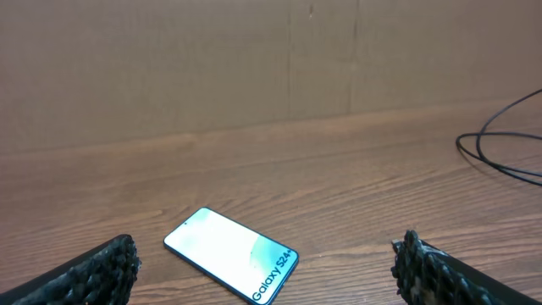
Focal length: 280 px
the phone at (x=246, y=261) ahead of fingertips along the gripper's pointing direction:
15.2 cm.
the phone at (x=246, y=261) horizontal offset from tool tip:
Left: 2.8 cm.
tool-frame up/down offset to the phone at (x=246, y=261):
Down: 17.2 cm.
